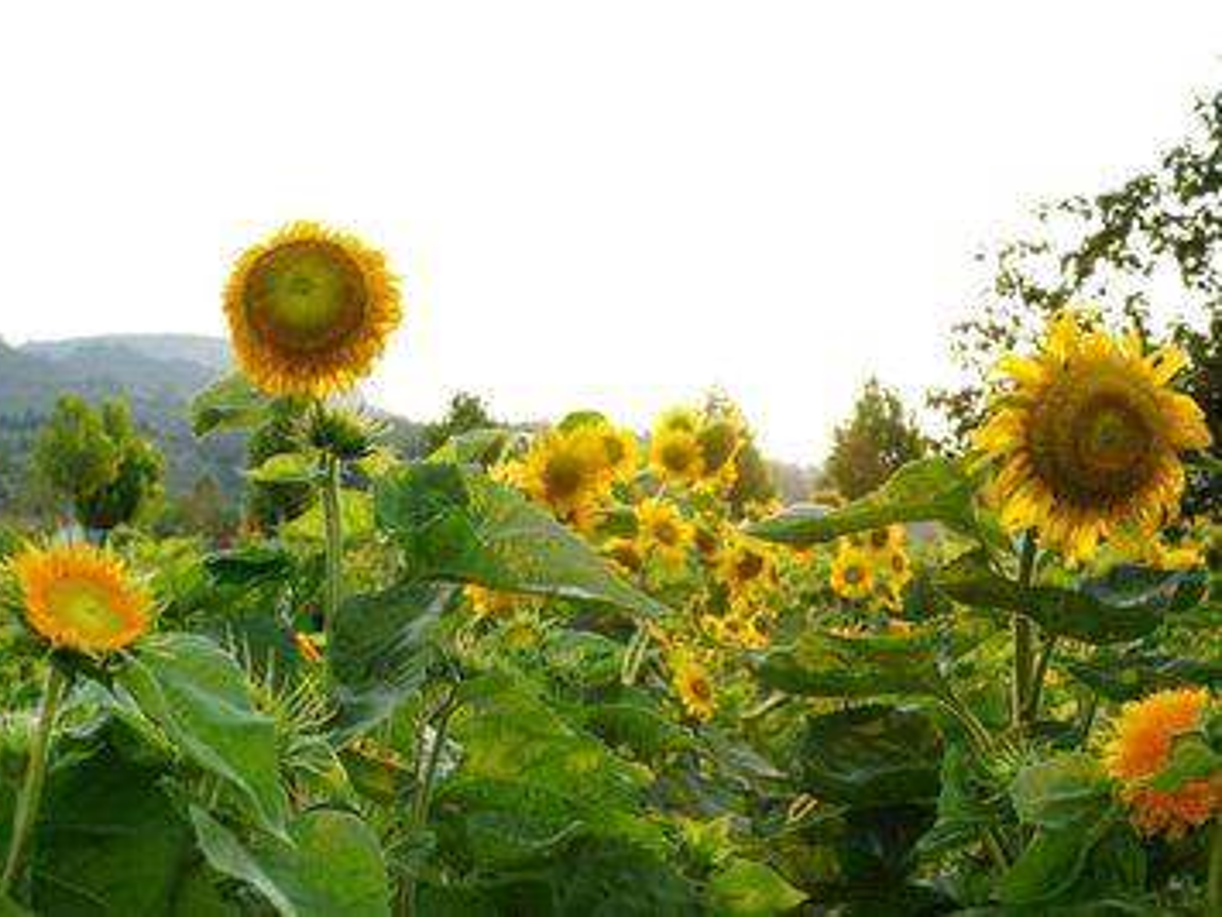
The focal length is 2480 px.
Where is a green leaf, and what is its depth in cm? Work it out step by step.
Position in the image: (492, 537)
Endpoints: (375, 489), (667, 613)
Apparent size = sqrt((667 - 375)^2 + (613 - 489)^2) = 317 px
Actual size ≈ 23.5 cm
Depth = focal length * actual size / apparent size = 2480 * 23.5 / 317 = 183.8 cm
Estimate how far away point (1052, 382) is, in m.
2.184
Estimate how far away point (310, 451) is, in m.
2.014
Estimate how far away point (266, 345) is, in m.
2.121
